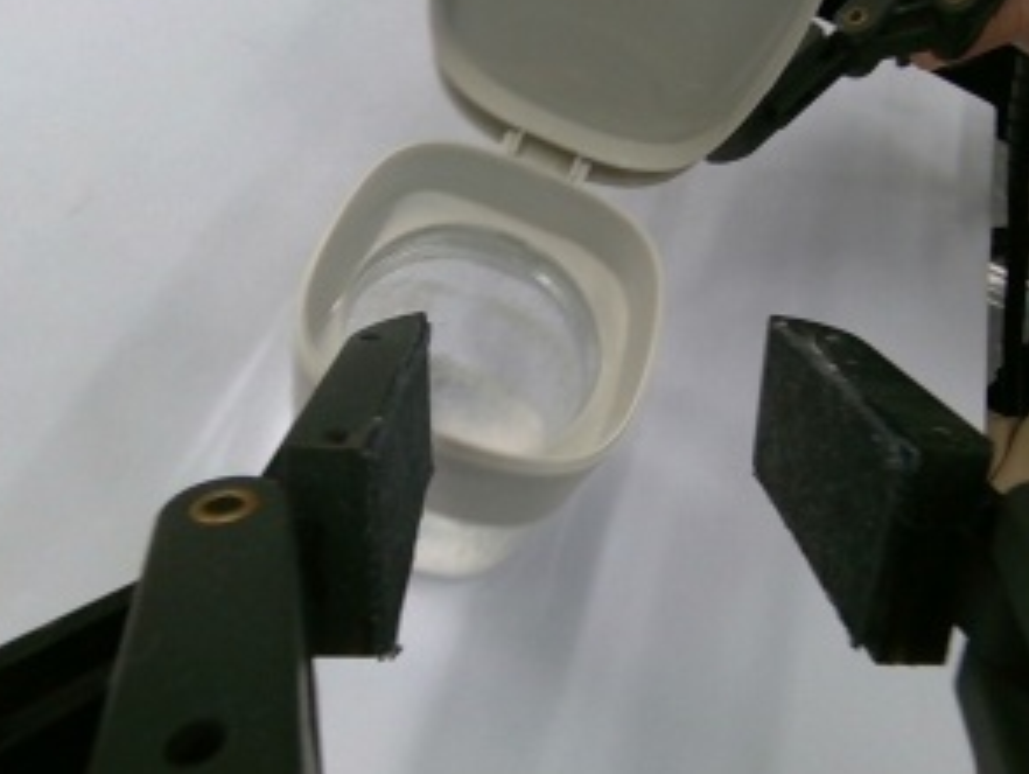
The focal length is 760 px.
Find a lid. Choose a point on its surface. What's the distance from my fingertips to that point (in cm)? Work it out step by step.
Where the fingertips would meet: pixel (590, 407), depth ≈ 11.2 cm
Lid: pixel (617, 43), depth ≈ 16.5 cm
Ahead = object depth − fingertip depth = 16.5 − 11.2 = 5.3 cm
Right of the fingertips ≈ 1.1 cm
Down from the fingertips ≈ -7.6 cm
Total distance = √(ahead² + right² + down²) = √(5.3² + 1.1² + (-7.6)²) = 9.3 cm
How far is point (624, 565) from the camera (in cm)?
24.7
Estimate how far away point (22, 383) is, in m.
0.227
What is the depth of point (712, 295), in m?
0.309
